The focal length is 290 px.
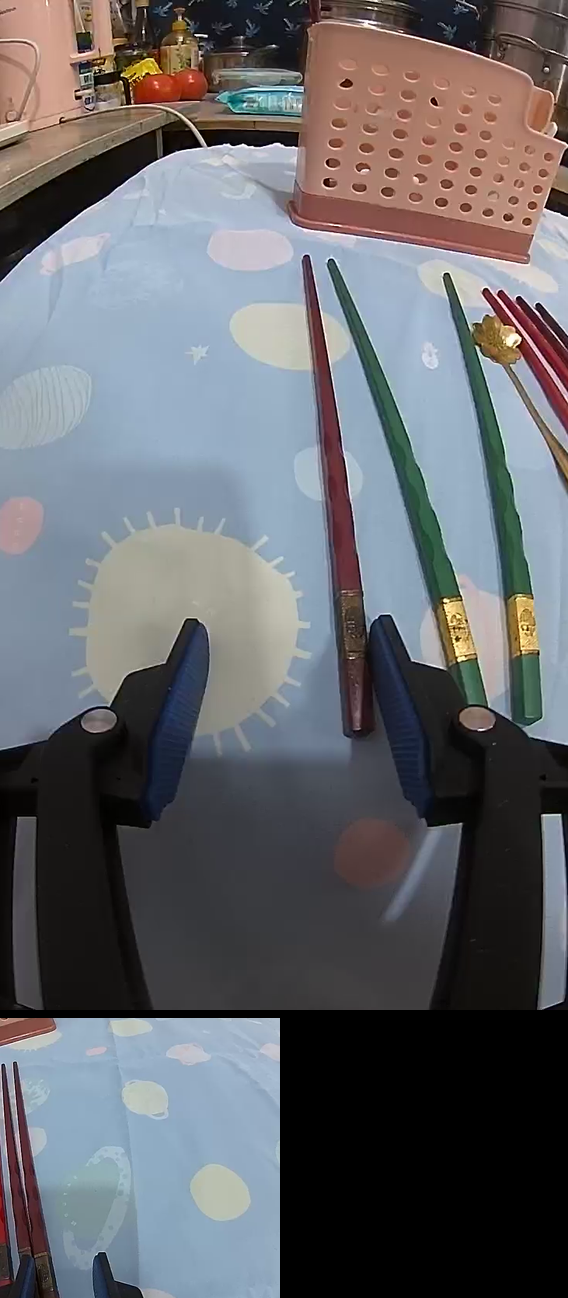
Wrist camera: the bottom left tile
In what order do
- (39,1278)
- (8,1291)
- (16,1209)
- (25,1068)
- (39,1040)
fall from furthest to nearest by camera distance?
(39,1040)
(25,1068)
(16,1209)
(39,1278)
(8,1291)

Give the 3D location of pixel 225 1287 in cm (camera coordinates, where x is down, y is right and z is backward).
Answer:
(5.7, 4.2, -11.9)

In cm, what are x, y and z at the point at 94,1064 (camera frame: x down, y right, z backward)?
(-8.3, -3.7, -24.4)

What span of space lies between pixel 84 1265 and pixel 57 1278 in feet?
0.047

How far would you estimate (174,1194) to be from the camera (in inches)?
6.02

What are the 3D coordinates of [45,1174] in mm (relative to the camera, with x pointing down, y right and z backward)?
(9, -55, -162)

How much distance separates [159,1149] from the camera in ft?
0.573

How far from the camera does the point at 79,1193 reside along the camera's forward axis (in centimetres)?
15.3

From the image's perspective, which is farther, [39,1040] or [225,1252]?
[39,1040]

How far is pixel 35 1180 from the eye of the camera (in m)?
0.158

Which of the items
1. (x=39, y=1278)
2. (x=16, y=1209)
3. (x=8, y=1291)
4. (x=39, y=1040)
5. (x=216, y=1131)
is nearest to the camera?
(x=8, y=1291)

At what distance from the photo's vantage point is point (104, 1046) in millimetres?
271

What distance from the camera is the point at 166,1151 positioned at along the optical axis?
17.3 centimetres

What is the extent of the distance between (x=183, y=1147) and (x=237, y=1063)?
0.422ft

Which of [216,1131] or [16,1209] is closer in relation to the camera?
[16,1209]

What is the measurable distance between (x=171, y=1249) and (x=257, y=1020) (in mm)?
346

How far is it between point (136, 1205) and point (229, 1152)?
0.227 feet

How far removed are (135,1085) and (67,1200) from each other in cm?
11.2

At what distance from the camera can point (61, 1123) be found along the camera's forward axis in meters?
0.191

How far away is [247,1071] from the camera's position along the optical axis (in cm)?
23.9

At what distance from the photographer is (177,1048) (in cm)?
26.5
